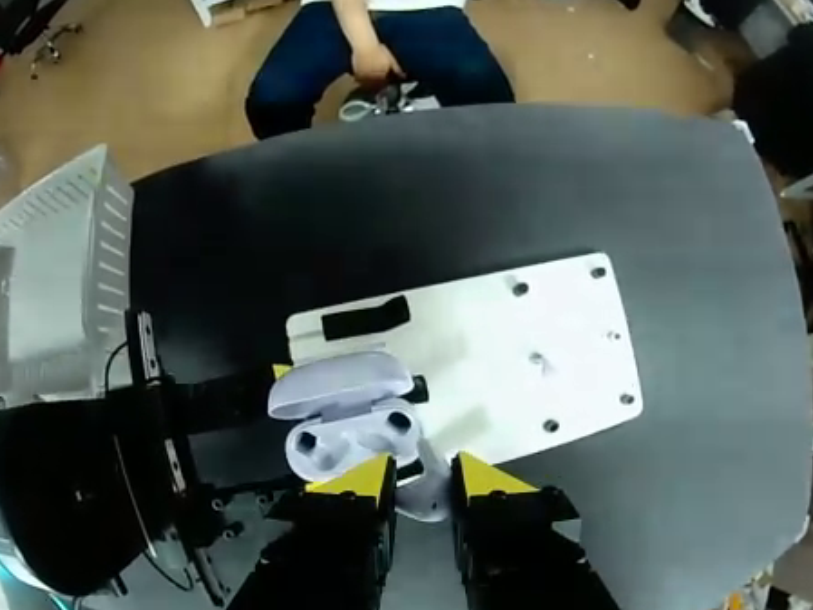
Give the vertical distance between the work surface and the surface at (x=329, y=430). 19.0 centimetres
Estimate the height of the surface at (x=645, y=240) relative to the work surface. 0.0 centimetres
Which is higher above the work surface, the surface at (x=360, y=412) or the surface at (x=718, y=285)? The surface at (x=360, y=412)
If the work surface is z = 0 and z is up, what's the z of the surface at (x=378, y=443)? 18.7 centimetres
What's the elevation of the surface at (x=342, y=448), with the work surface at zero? 18.8 centimetres
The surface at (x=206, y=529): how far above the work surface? 18.5 centimetres
